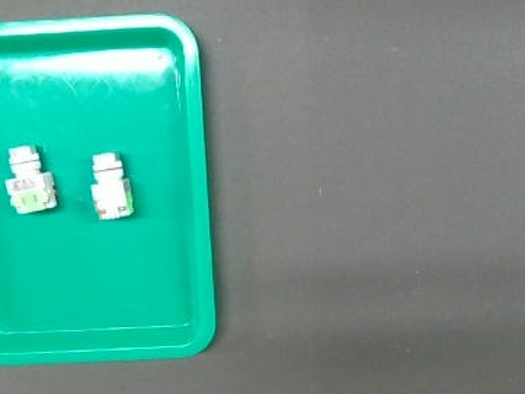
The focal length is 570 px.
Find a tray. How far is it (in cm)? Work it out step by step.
Position in the image: (53, 285)
Edge pixels: (55, 21), (75, 361)
Size in pixels = √((75 − 55)² + (361 − 21)²) = 341 px
Physical size ≈ 33.1 cm
Distance = focal length × physical size / size in pixels = 570 × 33.1 / 341 = 55.3 cm
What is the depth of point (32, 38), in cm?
51.8
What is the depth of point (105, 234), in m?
0.577
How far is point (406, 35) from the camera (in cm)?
53.4
